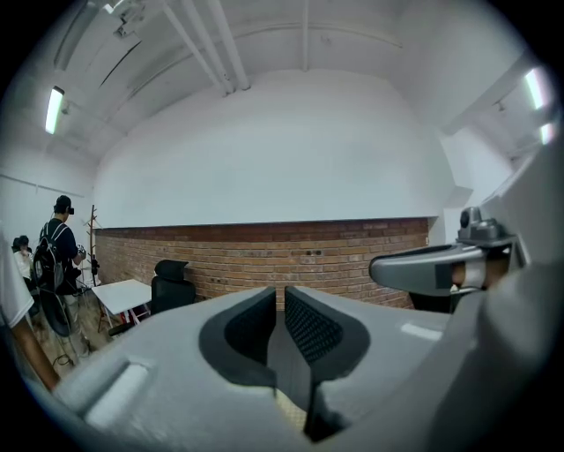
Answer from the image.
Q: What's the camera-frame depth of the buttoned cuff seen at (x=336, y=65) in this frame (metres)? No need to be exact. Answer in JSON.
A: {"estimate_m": null}
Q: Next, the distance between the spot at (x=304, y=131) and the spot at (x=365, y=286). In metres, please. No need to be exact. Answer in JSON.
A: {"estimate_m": 1.26}
